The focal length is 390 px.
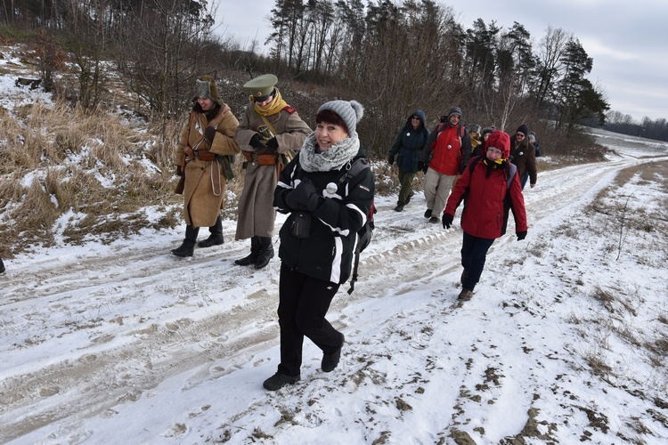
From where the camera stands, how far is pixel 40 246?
446cm

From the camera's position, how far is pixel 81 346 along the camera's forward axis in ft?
9.37

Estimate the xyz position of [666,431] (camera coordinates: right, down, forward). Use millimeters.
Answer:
(2056, 1291, 2383)

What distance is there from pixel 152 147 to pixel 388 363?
614cm

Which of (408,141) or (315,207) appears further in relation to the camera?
(408,141)

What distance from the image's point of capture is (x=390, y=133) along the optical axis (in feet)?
41.4

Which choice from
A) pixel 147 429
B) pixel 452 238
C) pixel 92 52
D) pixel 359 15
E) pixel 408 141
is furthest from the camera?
pixel 359 15

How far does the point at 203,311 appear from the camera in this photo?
11.5ft

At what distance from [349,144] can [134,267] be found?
125 inches

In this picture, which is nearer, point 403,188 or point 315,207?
point 315,207

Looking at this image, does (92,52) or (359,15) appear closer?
(92,52)

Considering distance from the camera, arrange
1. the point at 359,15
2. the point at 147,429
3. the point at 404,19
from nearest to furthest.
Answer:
the point at 147,429 < the point at 404,19 < the point at 359,15

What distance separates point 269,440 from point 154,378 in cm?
101

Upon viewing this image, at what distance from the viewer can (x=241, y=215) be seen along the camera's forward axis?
4.41 m

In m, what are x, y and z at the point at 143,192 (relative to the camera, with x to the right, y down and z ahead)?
(-3.02, -0.47, 6.13)

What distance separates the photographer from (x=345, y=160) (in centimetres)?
231

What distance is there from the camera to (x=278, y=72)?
1970 cm

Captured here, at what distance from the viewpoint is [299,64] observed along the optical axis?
106ft

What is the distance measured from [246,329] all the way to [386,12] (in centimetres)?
1514

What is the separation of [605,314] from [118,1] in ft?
40.3

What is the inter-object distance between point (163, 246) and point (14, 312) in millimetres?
1869

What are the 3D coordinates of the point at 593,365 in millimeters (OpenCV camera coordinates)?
(2041, 1124, 3031)

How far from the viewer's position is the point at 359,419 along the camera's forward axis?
2.35 meters
